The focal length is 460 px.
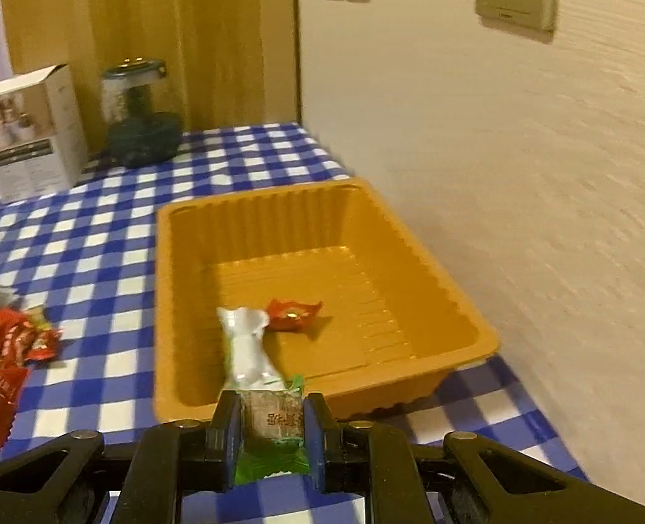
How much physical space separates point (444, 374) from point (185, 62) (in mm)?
687

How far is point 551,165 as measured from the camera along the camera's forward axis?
28.5 centimetres

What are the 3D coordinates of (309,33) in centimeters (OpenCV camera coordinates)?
(-1.4, -38.6, 72.6)

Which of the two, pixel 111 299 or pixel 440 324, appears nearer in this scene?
pixel 440 324

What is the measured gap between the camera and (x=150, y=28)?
687 millimetres

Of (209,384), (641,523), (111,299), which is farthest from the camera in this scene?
(111,299)

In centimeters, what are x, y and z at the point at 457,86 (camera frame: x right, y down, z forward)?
(11.9, -15.1, 37.4)

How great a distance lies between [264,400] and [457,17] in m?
0.351

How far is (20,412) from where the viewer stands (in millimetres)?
302

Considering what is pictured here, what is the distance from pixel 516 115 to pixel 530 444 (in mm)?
232

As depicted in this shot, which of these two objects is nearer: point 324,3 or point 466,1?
point 466,1

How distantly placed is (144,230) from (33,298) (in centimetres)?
16.1

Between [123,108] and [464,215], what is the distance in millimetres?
517

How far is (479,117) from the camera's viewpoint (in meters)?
0.354

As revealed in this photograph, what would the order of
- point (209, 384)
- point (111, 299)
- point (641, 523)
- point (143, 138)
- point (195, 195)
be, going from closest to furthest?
1. point (641, 523)
2. point (209, 384)
3. point (111, 299)
4. point (195, 195)
5. point (143, 138)

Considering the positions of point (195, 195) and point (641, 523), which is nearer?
point (641, 523)

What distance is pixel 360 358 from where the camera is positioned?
1.192 ft

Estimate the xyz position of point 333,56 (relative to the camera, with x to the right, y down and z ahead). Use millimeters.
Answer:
(21, -302, 644)

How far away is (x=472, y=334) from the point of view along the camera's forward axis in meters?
0.298

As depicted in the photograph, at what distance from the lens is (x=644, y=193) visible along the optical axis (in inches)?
8.37

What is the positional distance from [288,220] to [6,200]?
0.493 meters

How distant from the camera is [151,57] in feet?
2.170

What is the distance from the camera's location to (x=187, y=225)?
1.474ft
